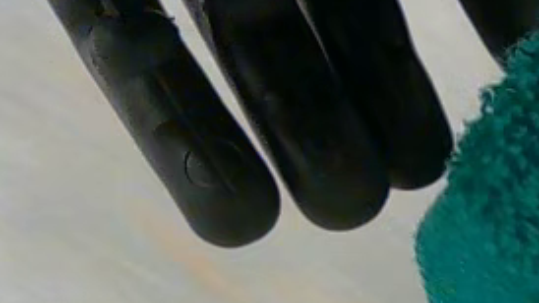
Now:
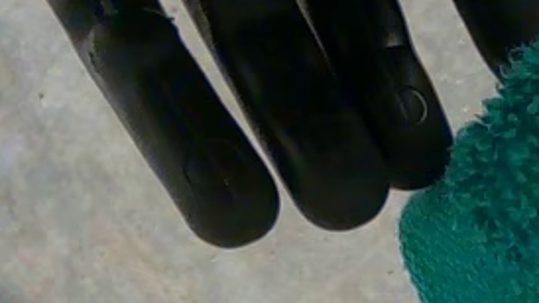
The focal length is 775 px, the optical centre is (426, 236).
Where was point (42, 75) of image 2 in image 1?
out of view
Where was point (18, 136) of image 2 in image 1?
out of view
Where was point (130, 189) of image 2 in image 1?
out of view
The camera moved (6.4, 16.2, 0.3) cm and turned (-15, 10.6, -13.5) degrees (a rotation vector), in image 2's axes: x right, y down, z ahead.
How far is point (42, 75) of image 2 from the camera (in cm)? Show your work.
In image 1: out of view, so can't triangulate
Depth ≈ 52.3 cm
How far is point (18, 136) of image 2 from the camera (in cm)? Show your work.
In image 1: out of view, so can't triangulate
Depth ≈ 52.7 cm
